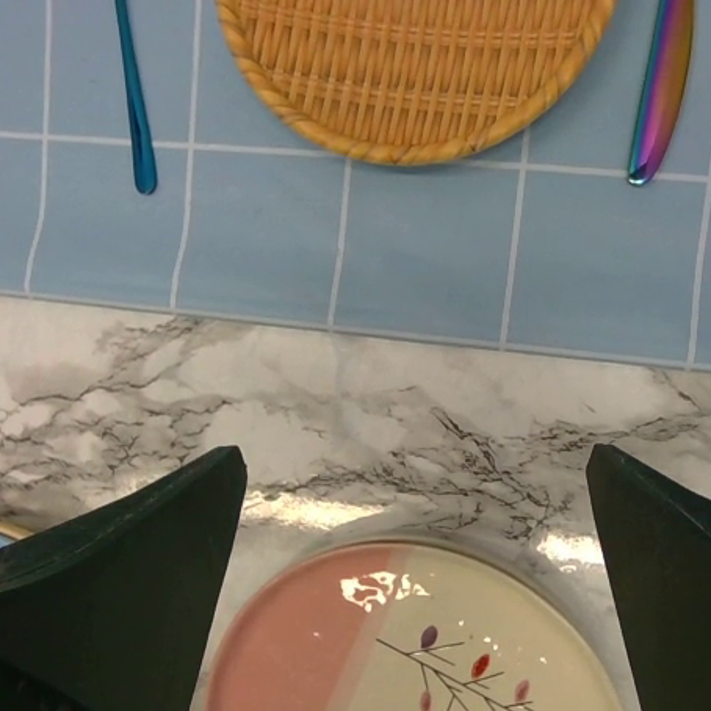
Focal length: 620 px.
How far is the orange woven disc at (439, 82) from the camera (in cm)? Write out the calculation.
True span ≈ 14.0 cm
Edge pixels: (248, 82), (570, 82)
Span in the image = 570 − 248 = 322 px
Depth = focal length × true span / span in the image = 620 × 14.0 / 322 = 27.0 cm
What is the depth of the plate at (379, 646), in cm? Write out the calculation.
True span ≈ 17.8 cm
Edge pixels: (221, 646), (588, 646)
Span in the image = 588 − 221 = 367 px
Depth = focal length × true span / span in the image = 620 × 17.8 / 367 = 30.1 cm
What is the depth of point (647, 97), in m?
0.264
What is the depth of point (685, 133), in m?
0.267
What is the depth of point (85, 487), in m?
0.332
